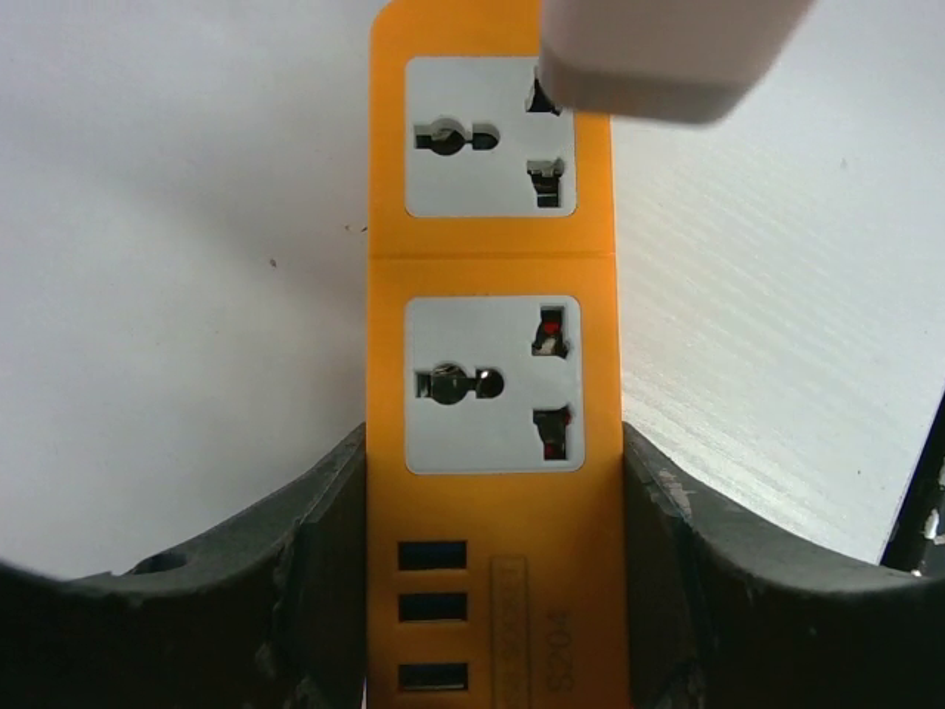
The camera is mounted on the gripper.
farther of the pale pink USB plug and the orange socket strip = orange socket strip
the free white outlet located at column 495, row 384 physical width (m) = 0.034
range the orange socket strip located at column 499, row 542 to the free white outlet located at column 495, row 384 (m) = 0.029
